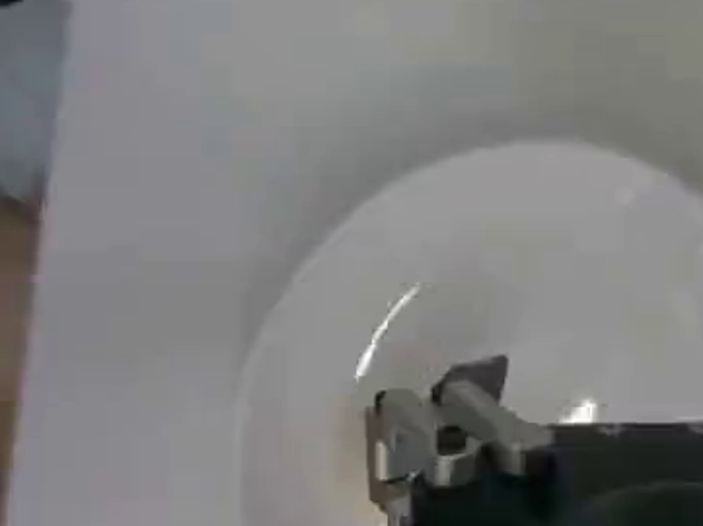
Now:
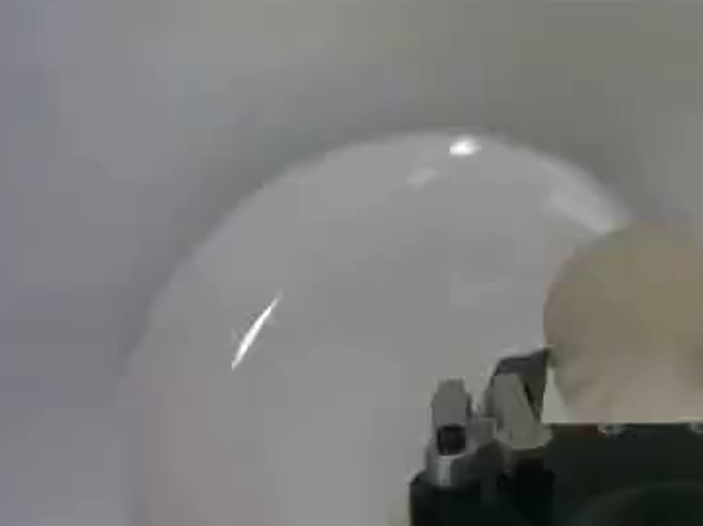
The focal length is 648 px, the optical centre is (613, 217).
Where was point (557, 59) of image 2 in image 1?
[688, 78]
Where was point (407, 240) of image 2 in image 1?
[528, 250]
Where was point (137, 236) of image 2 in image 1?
[269, 222]
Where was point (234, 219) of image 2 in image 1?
[366, 214]
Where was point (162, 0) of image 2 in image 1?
out of view
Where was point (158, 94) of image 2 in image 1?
[302, 79]
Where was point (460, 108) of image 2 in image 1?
[590, 119]
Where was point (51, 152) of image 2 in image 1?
[196, 130]
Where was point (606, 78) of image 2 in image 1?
out of view
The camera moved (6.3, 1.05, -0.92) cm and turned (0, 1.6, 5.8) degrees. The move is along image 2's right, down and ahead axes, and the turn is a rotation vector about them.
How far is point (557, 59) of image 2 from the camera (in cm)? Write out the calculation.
In image 1: (688, 78)
Lens distortion: small
With the camera's turn undone = (688, 78) rotated by (0, -1.6, -5.8) degrees = (655, 72)
Parallax in x = 655 - 557 = 98 px
Pixels from centre = 655 - 613 = 42 px
Depth = (focal length · move right - pixels from centre · move ahead) / parallax = (648 · 6.3 - 42 · (-0.92)) / 98 = (4082.4 - (-38.64)) / 98 = 4121.04 / 98 = 42.1 cm
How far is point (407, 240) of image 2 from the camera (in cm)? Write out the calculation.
In image 1: (528, 250)
Lens distortion: small
With the camera's turn undone = (528, 250) rotated by (0, -1.6, -5.8) degrees = (513, 260)
Parallax in x = 513 - 407 = 106 px
Pixels from centre = 513 - 613 = -100 px
Depth = (focal length · move right - pixels from centre · move ahead) / parallax = (648 · 6.3 - (-100) · (-0.92)) / 106 = (4082.4 - 92) / 106 = 3990.4 / 106 = 37.6 cm
